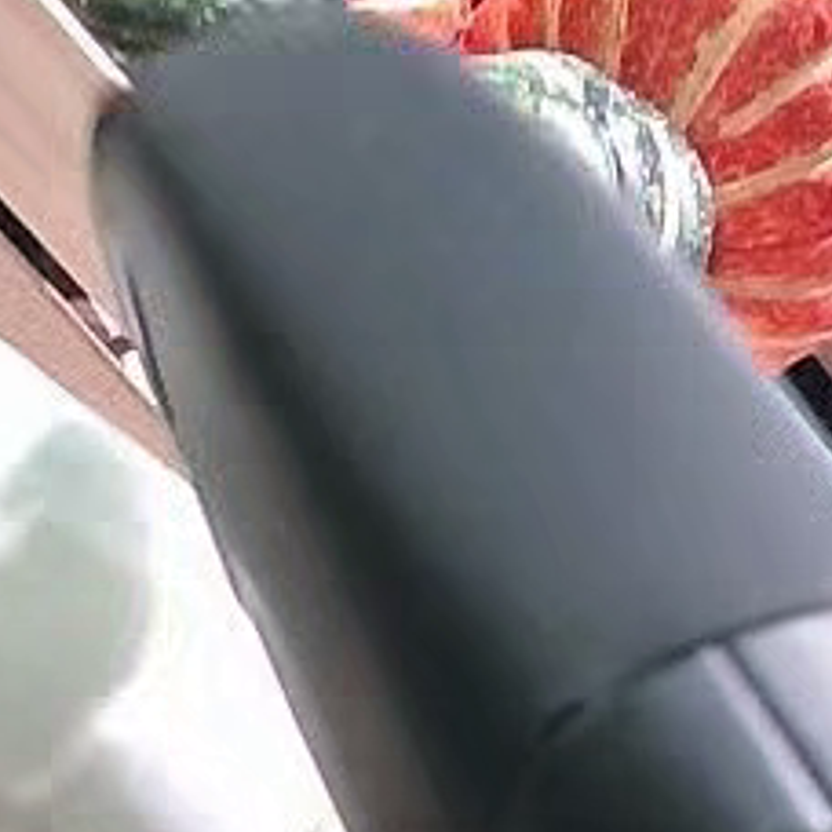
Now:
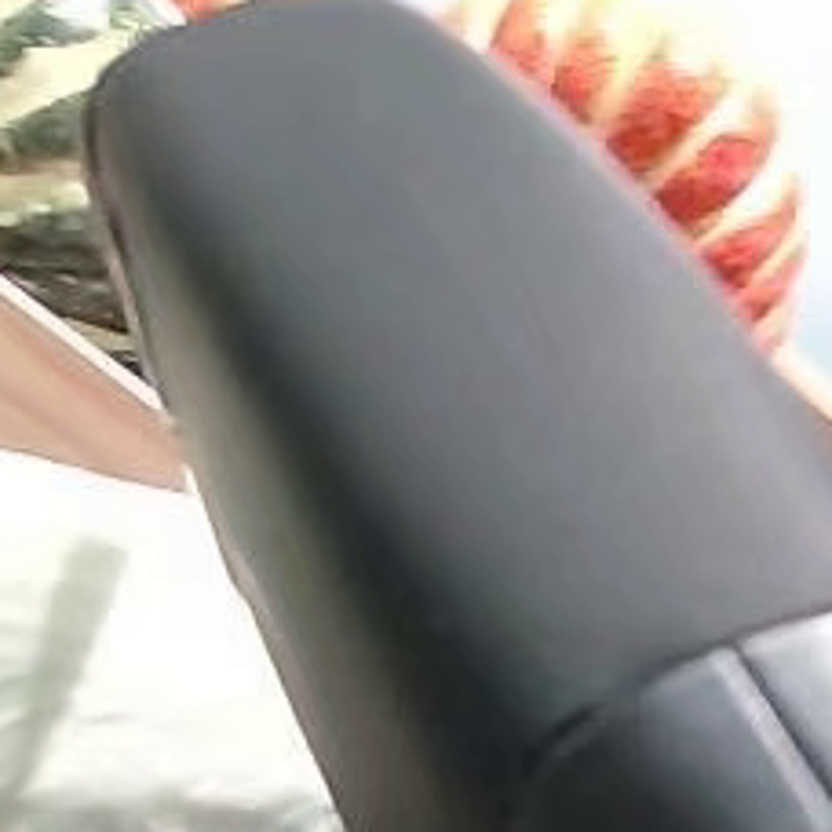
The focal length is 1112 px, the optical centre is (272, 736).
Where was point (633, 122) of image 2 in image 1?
[778, 22]
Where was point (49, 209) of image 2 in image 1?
out of view
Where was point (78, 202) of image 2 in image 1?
out of view
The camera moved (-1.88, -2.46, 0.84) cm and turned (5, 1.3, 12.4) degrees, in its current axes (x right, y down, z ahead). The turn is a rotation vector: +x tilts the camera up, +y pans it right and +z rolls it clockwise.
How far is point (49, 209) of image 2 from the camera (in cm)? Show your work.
Match in image 1: out of view, so can't triangulate
Estimated depth ≈ 36.1 cm
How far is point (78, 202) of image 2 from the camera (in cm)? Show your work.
Match in image 1: out of view, so can't triangulate
Estimated depth ≈ 36.0 cm
